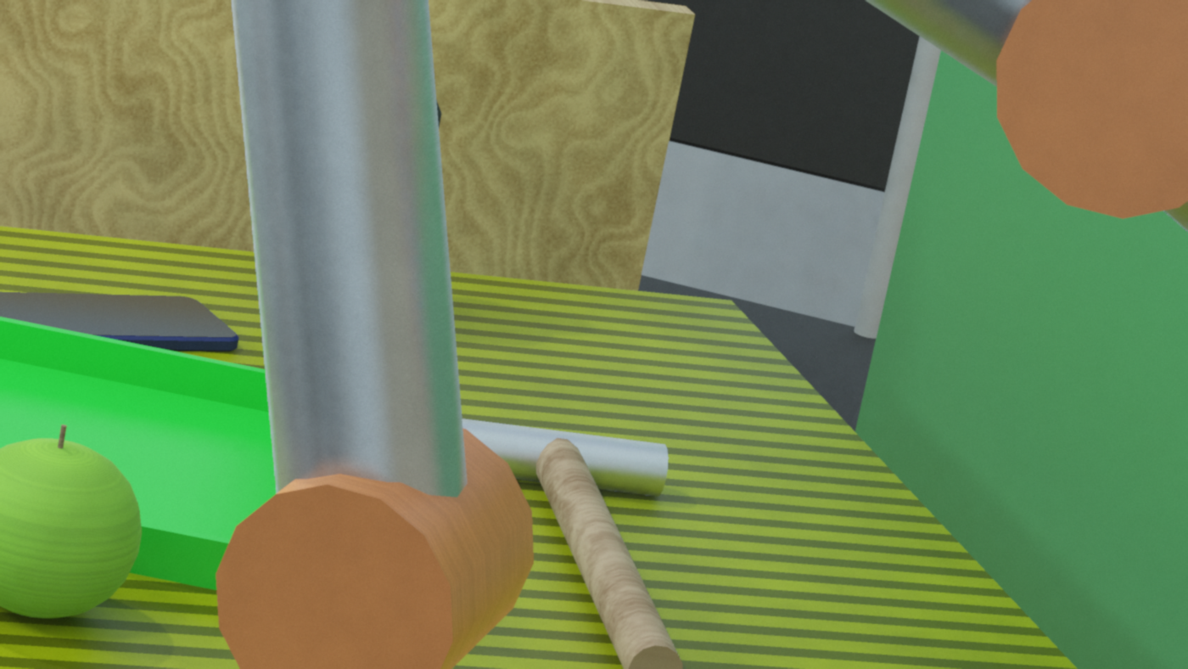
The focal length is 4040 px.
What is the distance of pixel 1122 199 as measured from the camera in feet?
4.642

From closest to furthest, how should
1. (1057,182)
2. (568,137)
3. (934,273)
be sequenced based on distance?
(1057,182) < (934,273) < (568,137)

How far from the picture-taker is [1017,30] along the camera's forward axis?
4.630 ft

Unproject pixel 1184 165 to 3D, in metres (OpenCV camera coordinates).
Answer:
(0.206, -0.059, 1.406)

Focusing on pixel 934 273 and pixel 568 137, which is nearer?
pixel 934 273

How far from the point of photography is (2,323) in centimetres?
204.4

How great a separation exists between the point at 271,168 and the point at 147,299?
760mm

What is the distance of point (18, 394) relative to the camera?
78.86 inches

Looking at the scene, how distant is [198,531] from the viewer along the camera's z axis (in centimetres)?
187.1

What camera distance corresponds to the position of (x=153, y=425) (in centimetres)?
199.8

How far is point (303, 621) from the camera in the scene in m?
1.441

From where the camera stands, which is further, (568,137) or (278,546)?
(568,137)

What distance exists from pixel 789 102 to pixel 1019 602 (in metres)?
1.886

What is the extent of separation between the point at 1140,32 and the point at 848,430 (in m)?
0.836

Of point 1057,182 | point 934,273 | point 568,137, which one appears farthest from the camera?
point 568,137

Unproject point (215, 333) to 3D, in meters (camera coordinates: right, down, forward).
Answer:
(-0.200, -0.001, 2.140)

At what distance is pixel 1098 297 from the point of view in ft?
7.159

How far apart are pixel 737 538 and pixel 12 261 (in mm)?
463

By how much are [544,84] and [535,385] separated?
405mm

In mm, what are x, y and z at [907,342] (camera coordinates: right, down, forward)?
(188, 5, 2422)

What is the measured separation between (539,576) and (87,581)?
27.2cm

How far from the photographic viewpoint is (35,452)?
5.658 ft
